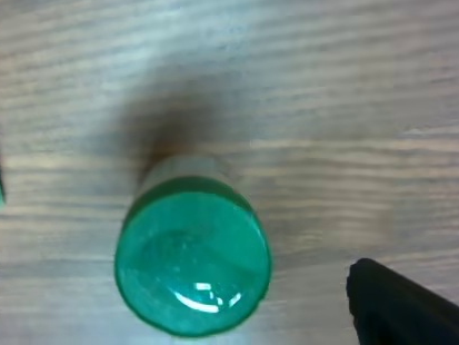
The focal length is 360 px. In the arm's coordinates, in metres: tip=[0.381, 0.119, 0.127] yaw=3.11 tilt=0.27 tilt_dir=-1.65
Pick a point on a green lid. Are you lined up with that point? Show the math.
Green lid: pixel (193, 257)
Going straight down, the gripper lands at: (175, 221)
Error right in the image ≈ 0.007 m
Error up in the image ≈ -0.013 m
Image right, in the arm's axes = (cos(yaw), sin(yaw)) = (cos(3.11), sin(3.11)) = (-1.000, 0.032)
Image up, in the arm's axes = (-sin(yaw), cos(yaw)) = (-0.032, -1.000)
Move = error right × image right + error up × image up = 0.007 × (-1.000, 0.032) + (-0.013) × (-0.032, -1.000) = (-0.007, 0.013) m
Goal = tip + move = (0.381, 0.119) + (-0.007, 0.013) = (0.374, 0.132) m
Distance to move = √((-0.007)² + 0.013²) = 0.015 m
Lined up (within 0.02 m)? 0.015 < 0.02, so yes
